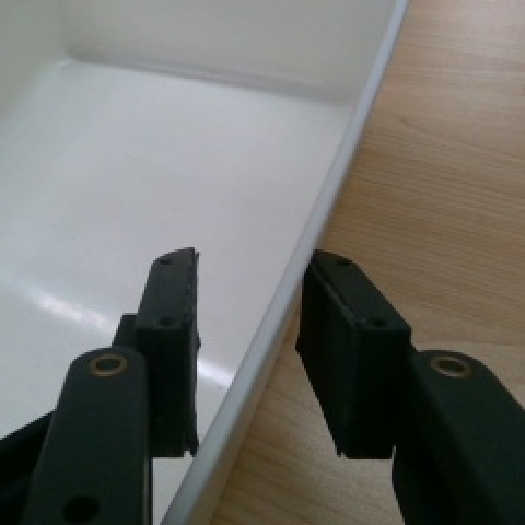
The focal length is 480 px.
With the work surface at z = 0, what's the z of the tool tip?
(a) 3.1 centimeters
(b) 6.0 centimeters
b
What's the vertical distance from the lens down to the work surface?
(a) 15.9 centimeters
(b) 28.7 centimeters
a
